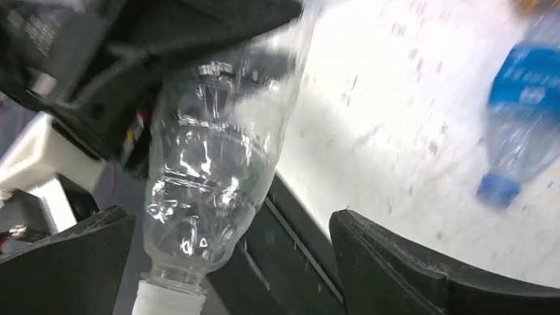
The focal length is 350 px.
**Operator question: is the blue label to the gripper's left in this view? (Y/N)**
N

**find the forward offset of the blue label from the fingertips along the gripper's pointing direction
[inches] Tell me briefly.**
7.6 inches ahead.

